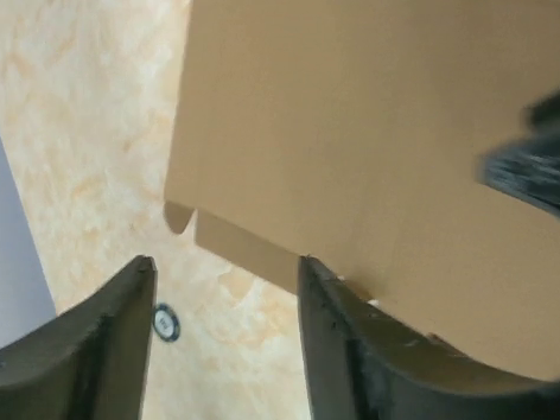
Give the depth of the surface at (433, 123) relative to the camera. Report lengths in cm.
Approx. 31.2 centimeters
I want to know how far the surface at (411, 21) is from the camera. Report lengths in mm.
Approx. 306 millimeters
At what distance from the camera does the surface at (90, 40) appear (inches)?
Approx. 18.8 inches
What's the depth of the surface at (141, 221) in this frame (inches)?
Approx. 19.3 inches
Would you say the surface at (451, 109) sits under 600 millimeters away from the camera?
Yes
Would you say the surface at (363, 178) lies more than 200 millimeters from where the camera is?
Yes
